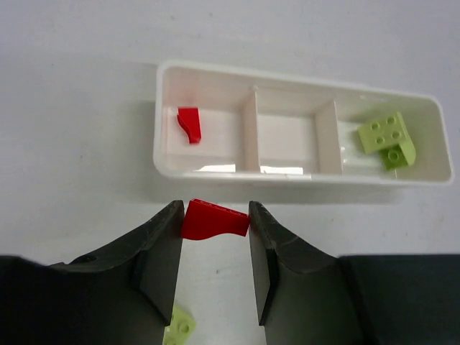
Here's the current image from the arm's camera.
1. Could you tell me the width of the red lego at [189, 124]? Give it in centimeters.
1.8 cm
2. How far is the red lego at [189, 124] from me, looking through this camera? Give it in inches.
10.4 in
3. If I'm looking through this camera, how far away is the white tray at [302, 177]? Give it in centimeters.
23.5 cm
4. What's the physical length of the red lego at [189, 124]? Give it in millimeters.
35 mm
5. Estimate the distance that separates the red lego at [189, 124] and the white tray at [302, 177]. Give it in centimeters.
11.4 cm
